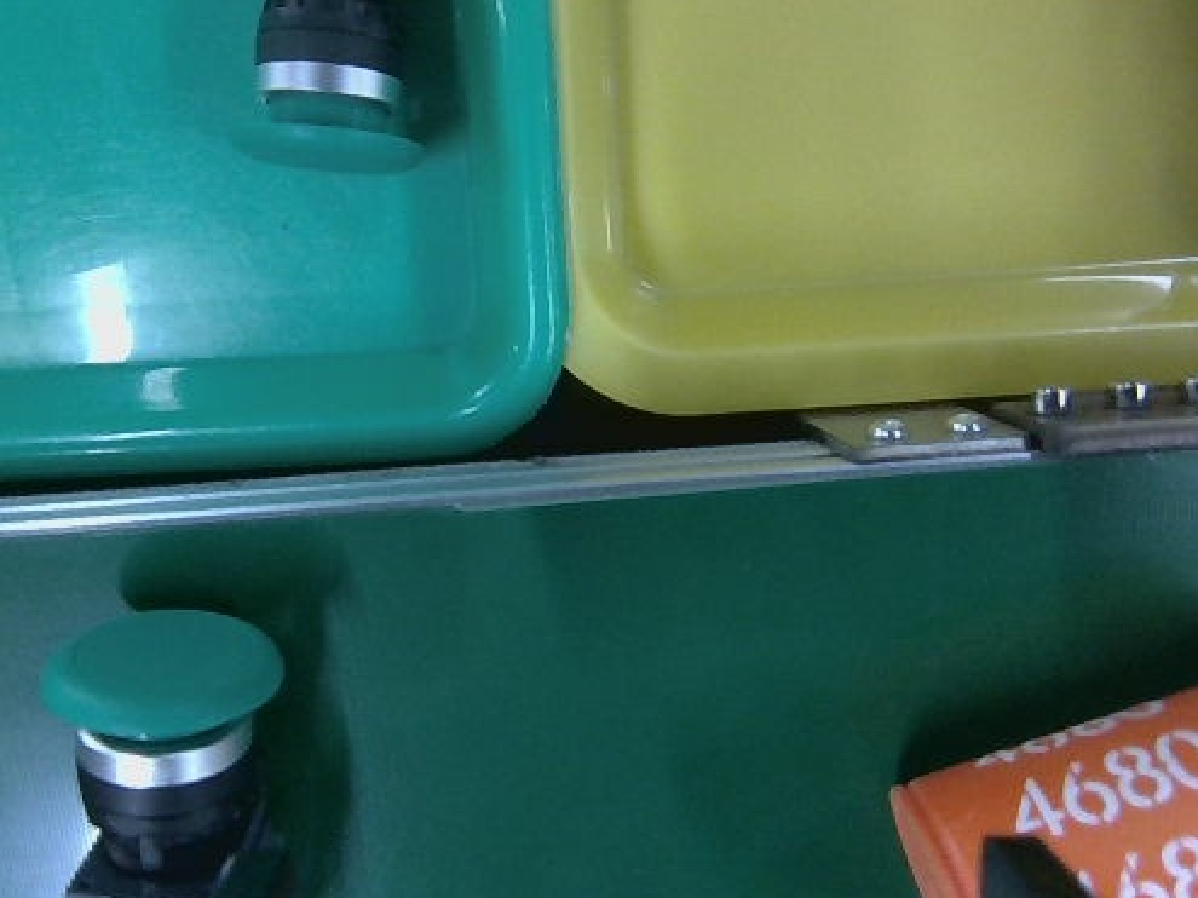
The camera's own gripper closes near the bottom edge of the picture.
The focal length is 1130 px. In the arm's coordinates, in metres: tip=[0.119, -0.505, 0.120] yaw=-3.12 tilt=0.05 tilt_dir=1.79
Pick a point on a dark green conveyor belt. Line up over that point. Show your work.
Dark green conveyor belt: at (591, 681)
Where the gripper would land: (598, 667)
Gap right in the picture ≈ -0.001 m
Gap up in the picture ≈ -0.003 m
Picture right, in the arm's axes = (cos(yaw), sin(yaw)) = (cos(-3.12), sin(-3.12)) = (-1.000, -0.022)
Picture up, in the arm's axes = (-sin(yaw), cos(yaw)) = (0.022, -1.000)
Move = gap right × picture right + gap up × picture up = -0.001 × (-1.000, -0.022) + (-0.003) × (0.022, -1.000) = (0.001, 0.003) m
Goal = tip + move = (0.119, -0.505) + (0.001, 0.003) = (0.120, -0.502) m
Distance to move = √(0.001² + 0.003²) = 0.003 m
Lined up before the move (within 0.02 m)? 0.003 < 0.02, so yes
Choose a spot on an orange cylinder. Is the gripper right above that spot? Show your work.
Orange cylinder: at (1121, 814)
Where the gripper would land: (598, 667)
Gap right in the picture ≈ 0.103 m
Gap up in the picture ≈ -0.025 m
Picture right, in the arm's axes = (cos(yaw), sin(yaw)) = (cos(-3.12), sin(-3.12)) = (-1.000, -0.022)
Picture up, in the arm's axes = (-sin(yaw), cos(yaw)) = (0.022, -1.000)
Move = gap right × picture right + gap up × picture up = 0.103 × (-1.000, -0.022) + (-0.025) × (0.022, -1.000) = (-0.104, 0.023) m
Goal = tip + move = (0.119, -0.505) + (-0.104, 0.023) = (0.015, -0.482) m
Distance to move = √((-0.104)² + 0.023²) = 0.107 m
Lined up (within 0.02 m)? 0.107 ≥ 0.02, so no
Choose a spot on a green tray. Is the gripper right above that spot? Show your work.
Green tray: at (10, 400)
Where the gripper would land: (598, 667)
Gap right in the picture ≈ -0.129 m
Gap up in the picture ≈ 0.060 m
Picture right, in the arm's axes = (cos(yaw), sin(yaw)) = (cos(-3.12), sin(-3.12)) = (-1.000, -0.022)
Picture up, in the arm's axes = (-sin(yaw), cos(yaw)) = (0.022, -1.000)
Move = gap right × picture right + gap up × picture up = -0.129 × (-1.000, -0.022) + 0.060 × (0.022, -1.000) = (0.130, -0.057) m
Goal = tip + move = (0.119, -0.505) + (0.130, -0.057) = (0.249, -0.562) m
Distance to move = √(0.130² + (-0.057)²) = 0.142 m
Lined up (within 0.02 m)? 0.142 ≥ 0.02, so no
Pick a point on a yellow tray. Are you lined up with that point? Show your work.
Yellow tray: at (930, 318)
Where the gripper would land: (598, 667)
Gap right in the picture ≈ 0.075 m
Gap up in the picture ≈ 0.073 m
Picture right, in the arm's axes = (cos(yaw), sin(yaw)) = (cos(-3.12), sin(-3.12)) = (-1.000, -0.022)
Picture up, in the arm's axes = (-sin(yaw), cos(yaw)) = (0.022, -1.000)
Move = gap right × picture right + gap up × picture up = 0.075 × (-1.000, -0.022) + 0.073 × (0.022, -1.000) = (-0.073, -0.075) m
Goal = tip + move = (0.119, -0.505) + (-0.073, -0.075) = (0.046, -0.580) m
Distance to move = √((-0.073)² + (-0.075)²) = 0.105 m
Lined up (within 0.02 m)? 0.105 ≥ 0.02, so no
